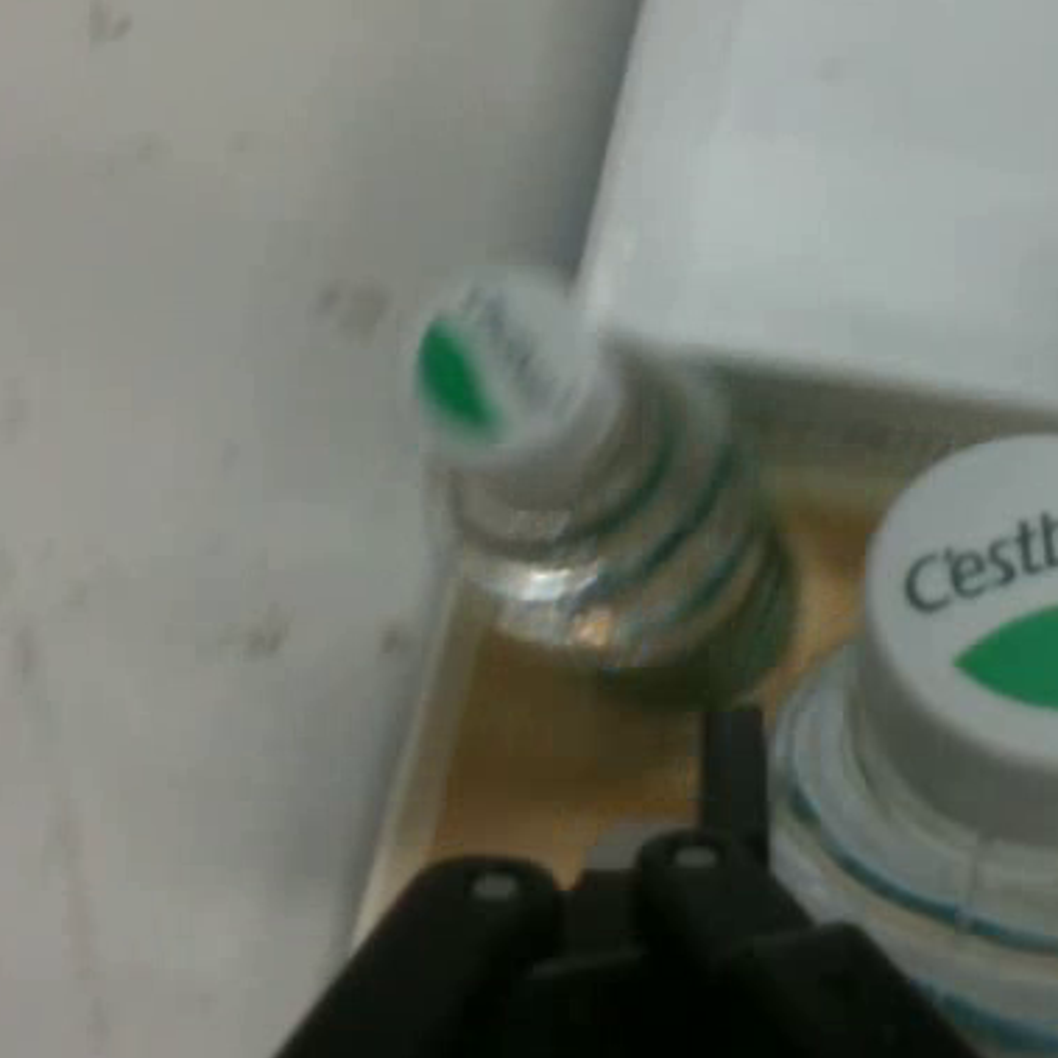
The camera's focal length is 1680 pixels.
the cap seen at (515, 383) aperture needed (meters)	0.03
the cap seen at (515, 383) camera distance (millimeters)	242
